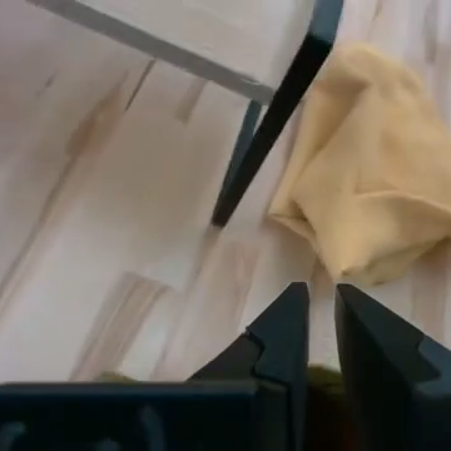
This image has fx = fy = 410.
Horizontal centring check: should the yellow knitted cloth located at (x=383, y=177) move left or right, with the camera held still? left
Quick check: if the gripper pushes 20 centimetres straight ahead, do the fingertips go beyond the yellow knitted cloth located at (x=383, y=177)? No.
